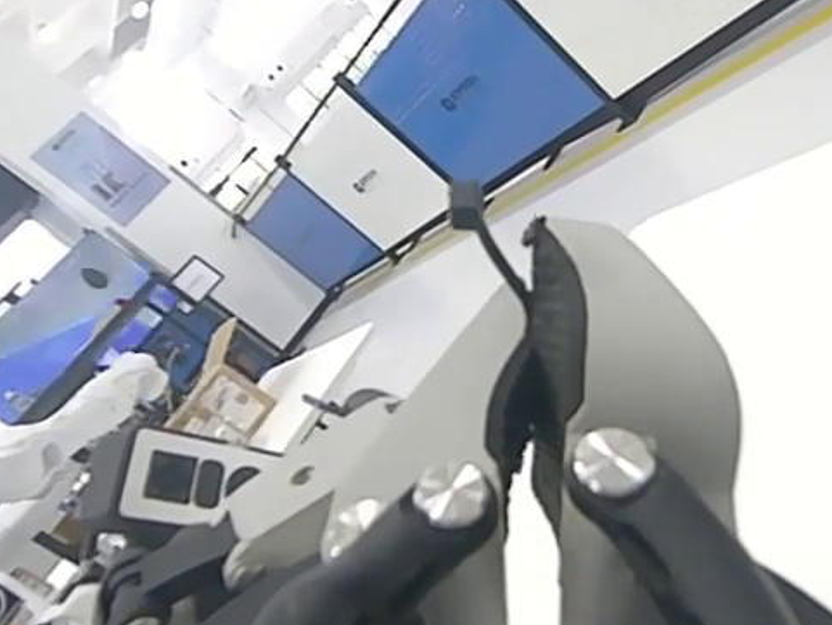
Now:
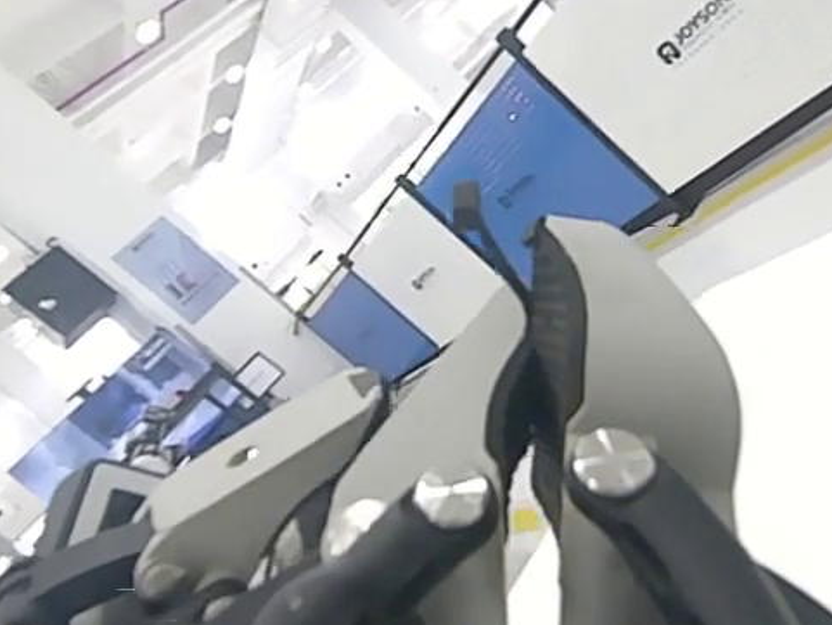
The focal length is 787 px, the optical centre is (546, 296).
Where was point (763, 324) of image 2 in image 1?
[703, 259]
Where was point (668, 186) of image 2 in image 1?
[613, 91]
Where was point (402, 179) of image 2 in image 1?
[340, 77]
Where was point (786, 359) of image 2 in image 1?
[722, 295]
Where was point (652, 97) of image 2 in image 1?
out of view
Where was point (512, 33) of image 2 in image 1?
out of view
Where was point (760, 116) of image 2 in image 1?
[704, 20]
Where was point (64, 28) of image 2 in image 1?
out of view
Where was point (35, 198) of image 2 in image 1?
out of view
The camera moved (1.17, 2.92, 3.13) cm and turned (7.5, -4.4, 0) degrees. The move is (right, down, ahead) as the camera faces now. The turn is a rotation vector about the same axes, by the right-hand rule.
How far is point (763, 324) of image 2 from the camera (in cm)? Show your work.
Match in image 1: (703, 259)
Lens distortion: small
Without the rotation = (703, 259) rotated by (-7.5, 4.4, 0) degrees = (767, 363)
Shift in y = 363 − 324 = 39 px
Pixels from centre = 363 − 296 = 67 px
Depth = (focal length × move down − pixels from centre × move ahead) ÷ shift = (787 × 2.92 − 67 × 3.13) ÷ 39 = (2298.04 − 209.71) ÷ 39 = 2088.33 ÷ 39 = 53.5 cm
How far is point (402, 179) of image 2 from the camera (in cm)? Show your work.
Match in image 1: (340, 77)
Lens distortion: small
Without the rotation = (340, 77) rotated by (-7.5, 4.4, 0) degrees = (408, 187)
Shift in y = 187 − 179 = 8 px, too small to triangulate
Estimated depth ≈ 385.9 cm
